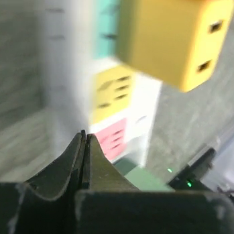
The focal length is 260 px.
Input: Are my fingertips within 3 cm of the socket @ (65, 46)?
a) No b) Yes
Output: a
